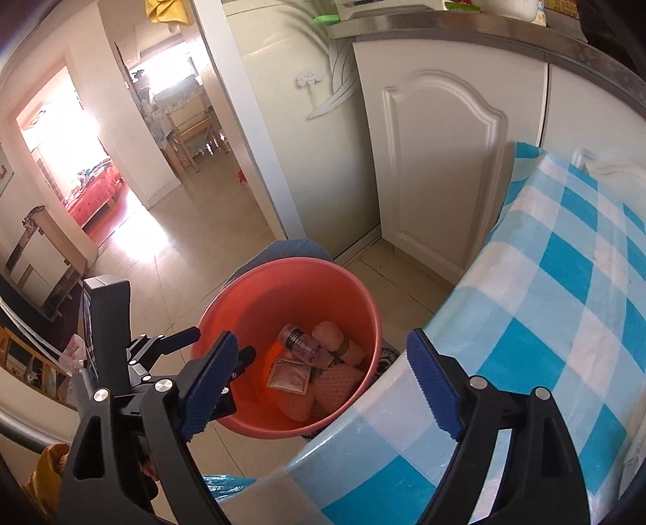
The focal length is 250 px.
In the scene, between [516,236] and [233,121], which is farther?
[233,121]

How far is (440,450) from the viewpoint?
95mm

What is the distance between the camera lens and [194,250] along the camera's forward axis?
1267mm

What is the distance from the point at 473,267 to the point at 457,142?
0.343 meters

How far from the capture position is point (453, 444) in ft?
0.312

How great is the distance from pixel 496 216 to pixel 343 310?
0.367 metres

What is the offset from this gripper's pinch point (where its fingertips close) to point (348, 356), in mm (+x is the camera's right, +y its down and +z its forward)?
(37, 108, 254)

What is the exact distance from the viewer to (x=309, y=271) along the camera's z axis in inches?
12.36

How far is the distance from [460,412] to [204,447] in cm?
87.6

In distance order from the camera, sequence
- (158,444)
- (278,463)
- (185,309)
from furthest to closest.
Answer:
(185,309), (278,463), (158,444)

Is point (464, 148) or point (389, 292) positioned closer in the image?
point (464, 148)

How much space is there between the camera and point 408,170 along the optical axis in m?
0.541

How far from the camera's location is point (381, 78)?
1.313 ft

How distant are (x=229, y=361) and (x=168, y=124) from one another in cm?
248.0

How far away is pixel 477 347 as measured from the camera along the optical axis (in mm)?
125

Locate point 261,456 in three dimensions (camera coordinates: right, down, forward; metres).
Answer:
(-0.185, 0.552, 0.557)

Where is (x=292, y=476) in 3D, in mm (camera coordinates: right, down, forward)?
(-18, 118, 102)

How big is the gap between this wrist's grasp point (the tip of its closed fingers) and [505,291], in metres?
0.127

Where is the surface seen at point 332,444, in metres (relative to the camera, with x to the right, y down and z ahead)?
(0.004, 0.098, 0.112)

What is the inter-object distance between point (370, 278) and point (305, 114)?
0.577 m

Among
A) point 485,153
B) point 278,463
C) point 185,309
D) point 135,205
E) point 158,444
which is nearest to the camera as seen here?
point 158,444

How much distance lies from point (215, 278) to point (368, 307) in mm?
993

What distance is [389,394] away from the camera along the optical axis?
0.124m

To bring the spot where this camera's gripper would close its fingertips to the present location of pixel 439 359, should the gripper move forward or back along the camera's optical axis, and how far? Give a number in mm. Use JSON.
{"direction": "back", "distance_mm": 46}

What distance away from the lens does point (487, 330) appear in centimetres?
12.9

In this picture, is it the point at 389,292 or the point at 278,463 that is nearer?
the point at 278,463

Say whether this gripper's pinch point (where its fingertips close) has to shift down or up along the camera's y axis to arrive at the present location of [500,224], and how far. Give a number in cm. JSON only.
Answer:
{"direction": "up", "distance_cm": 7.6}
